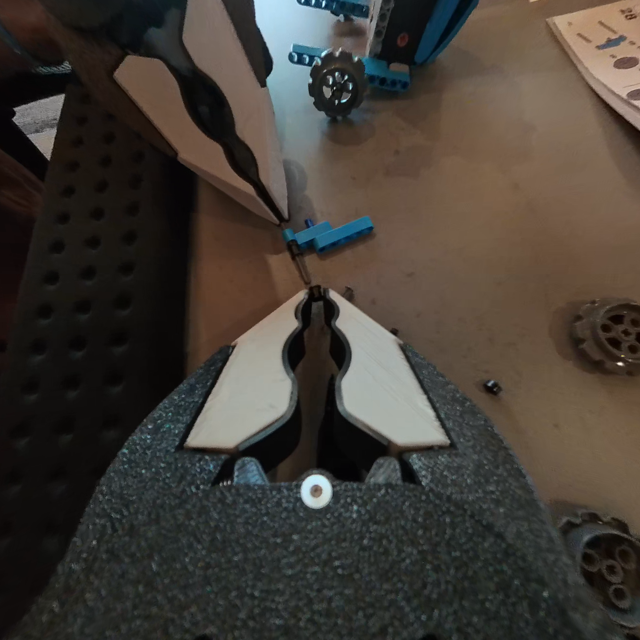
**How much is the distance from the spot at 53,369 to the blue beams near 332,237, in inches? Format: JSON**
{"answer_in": 6.8}

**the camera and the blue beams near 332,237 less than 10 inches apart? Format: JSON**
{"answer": true}

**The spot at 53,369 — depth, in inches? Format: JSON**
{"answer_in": 5.8}

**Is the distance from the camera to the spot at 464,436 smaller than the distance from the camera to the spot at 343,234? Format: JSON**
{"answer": true}

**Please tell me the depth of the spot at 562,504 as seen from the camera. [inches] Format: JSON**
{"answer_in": 4.9}

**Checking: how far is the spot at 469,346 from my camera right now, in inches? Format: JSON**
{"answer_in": 5.9}

